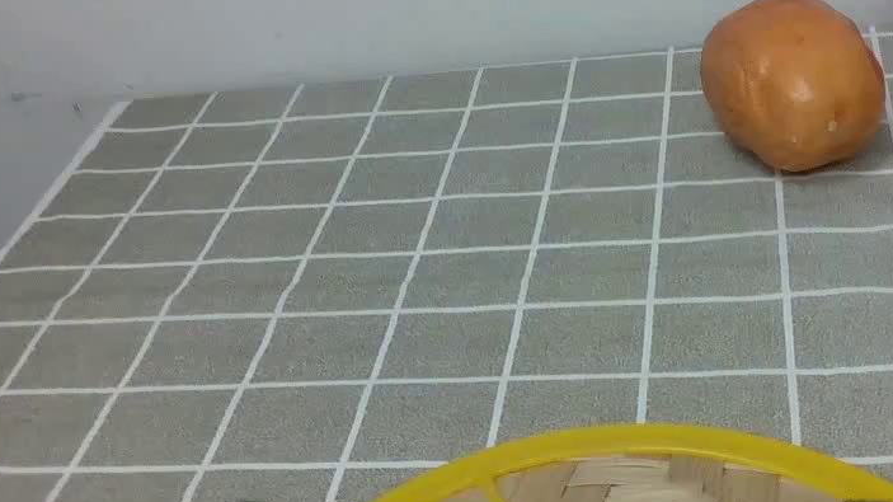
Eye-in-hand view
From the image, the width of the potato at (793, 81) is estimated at 0.067 m.
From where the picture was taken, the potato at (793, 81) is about 0.445 m away.
